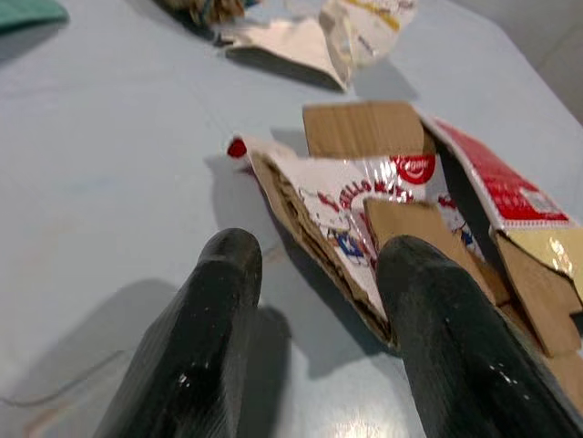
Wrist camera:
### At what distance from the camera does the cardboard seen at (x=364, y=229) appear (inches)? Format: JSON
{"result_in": 6}

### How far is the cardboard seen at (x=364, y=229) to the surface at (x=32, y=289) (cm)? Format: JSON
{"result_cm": 11}

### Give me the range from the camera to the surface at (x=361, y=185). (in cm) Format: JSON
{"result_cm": 17}

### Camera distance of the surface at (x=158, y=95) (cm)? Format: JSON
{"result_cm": 18}

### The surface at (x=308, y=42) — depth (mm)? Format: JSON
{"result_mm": 251}

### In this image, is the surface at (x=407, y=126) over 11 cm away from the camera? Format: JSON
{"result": true}

